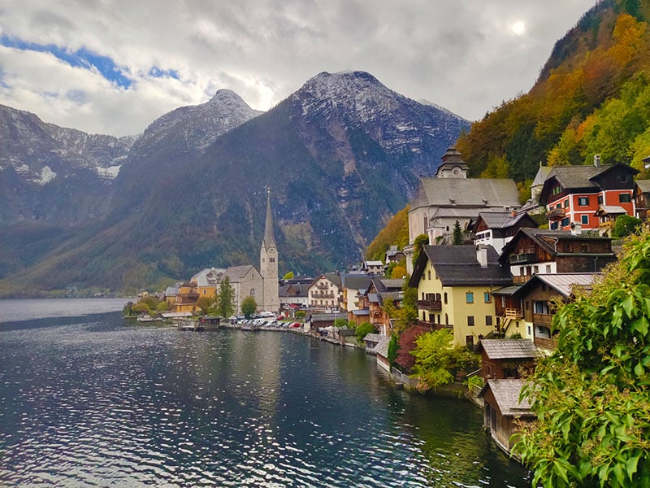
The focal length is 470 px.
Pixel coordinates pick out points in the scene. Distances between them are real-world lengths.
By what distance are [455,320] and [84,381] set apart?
44.8 meters

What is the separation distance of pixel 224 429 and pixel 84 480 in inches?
436

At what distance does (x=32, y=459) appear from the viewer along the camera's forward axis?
105 feet

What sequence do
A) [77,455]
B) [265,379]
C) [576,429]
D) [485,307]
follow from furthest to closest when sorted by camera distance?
[265,379] > [485,307] > [77,455] > [576,429]

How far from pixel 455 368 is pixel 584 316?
35.3m

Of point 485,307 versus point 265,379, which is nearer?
point 485,307

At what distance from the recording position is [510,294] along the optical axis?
135 ft

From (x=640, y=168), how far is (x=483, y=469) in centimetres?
5147

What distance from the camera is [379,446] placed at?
106 feet

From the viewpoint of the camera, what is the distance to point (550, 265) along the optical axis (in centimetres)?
3975

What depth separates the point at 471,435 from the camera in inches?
1300

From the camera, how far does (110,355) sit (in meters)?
76.4

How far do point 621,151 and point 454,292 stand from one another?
4471cm

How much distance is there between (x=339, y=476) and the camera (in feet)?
91.9

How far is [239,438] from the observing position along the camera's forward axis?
3516cm

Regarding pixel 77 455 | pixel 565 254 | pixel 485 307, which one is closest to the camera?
pixel 77 455

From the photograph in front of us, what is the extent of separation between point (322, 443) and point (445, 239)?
51.6 meters

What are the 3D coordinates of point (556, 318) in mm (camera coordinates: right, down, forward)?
(5384, 1732, 10961)

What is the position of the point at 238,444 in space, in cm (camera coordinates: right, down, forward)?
(-624, 1444, 3394)

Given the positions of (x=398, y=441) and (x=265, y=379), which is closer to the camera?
(x=398, y=441)

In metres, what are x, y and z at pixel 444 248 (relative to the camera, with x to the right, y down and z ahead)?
(12.85, 0.48, 50.81)

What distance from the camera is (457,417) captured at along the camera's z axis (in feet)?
122

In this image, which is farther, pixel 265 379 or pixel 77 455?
pixel 265 379
